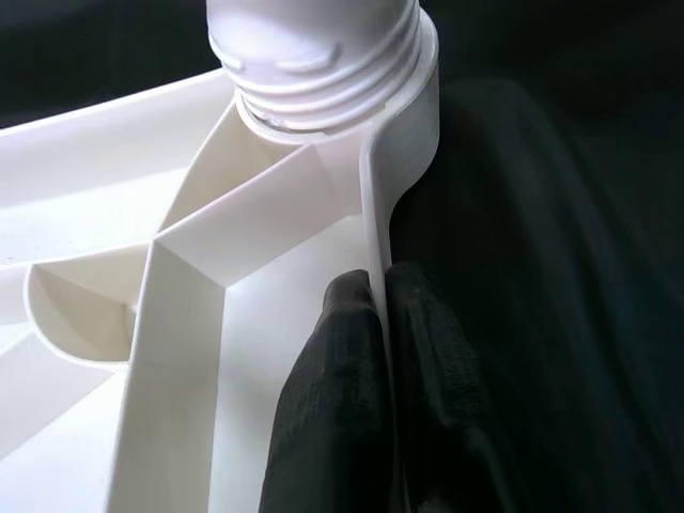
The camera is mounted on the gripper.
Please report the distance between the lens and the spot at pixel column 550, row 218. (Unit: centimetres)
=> 11.8
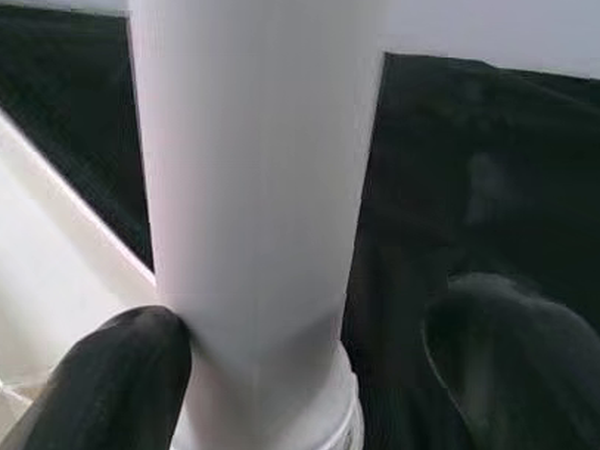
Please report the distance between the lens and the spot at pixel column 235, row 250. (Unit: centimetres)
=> 8.4
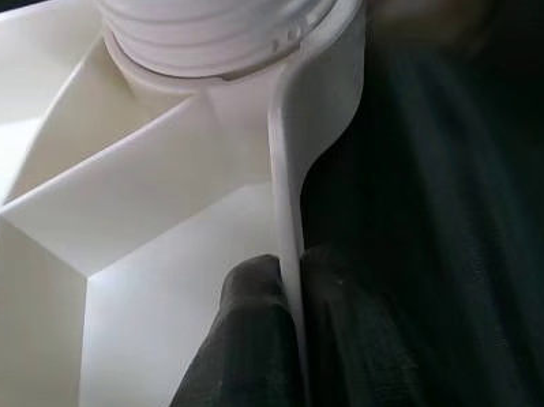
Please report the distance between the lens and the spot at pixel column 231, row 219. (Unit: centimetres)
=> 13.5
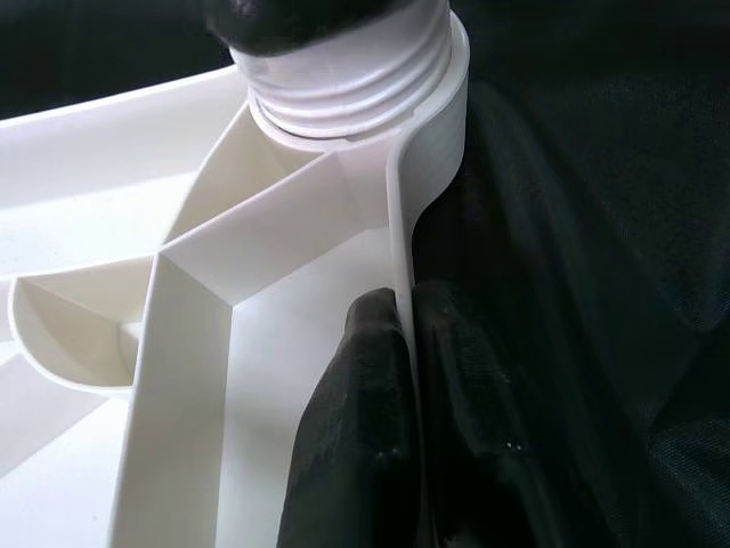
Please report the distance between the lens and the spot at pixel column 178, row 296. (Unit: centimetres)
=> 12.1
